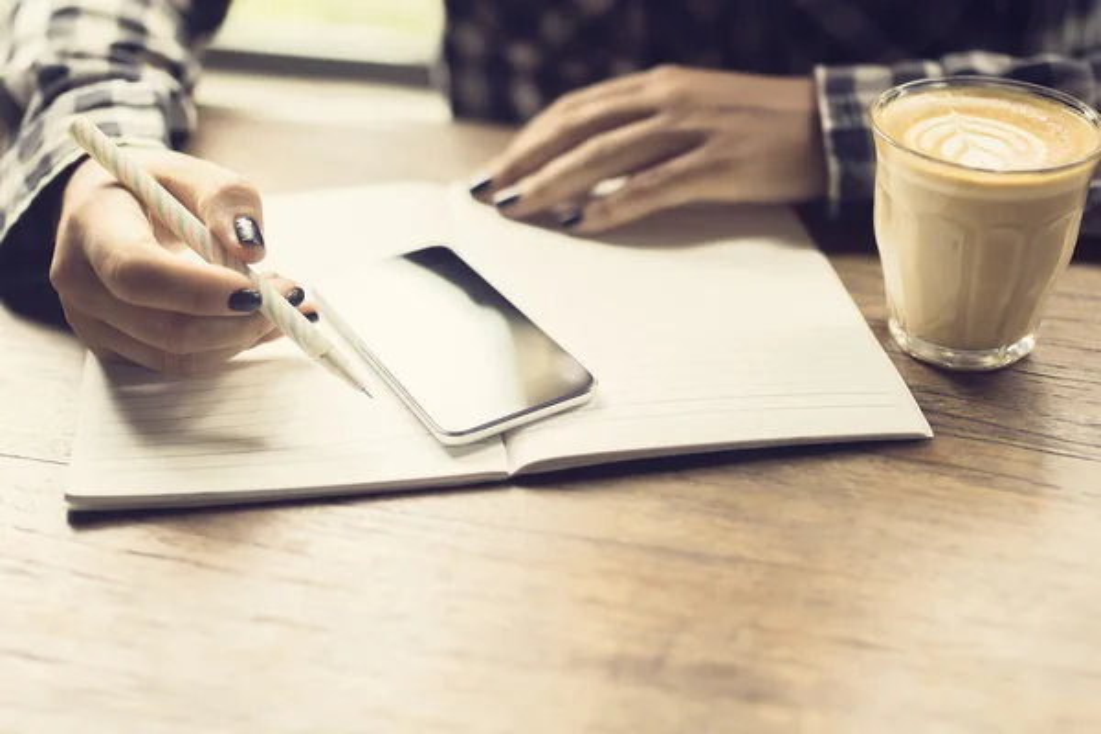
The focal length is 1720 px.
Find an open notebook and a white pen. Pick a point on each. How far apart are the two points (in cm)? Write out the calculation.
Open notebook: at (610, 301), depth ≈ 69.4 cm
White pen: at (213, 250), depth ≈ 63.9 cm
Gap in the image plane ≈ 15.0 cm
Depth gap = 69.4 - 63.9 = 5.5 cm
Distance = sqrt(gap in the image plane^2 + depth gap^2) = sqrt(15.0^2 + 5.5^2) = 16.0 cm
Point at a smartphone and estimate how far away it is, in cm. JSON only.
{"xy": [454, 345], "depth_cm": 64.7}
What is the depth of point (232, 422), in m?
0.62
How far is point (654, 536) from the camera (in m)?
0.58
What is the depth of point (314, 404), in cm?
63.3
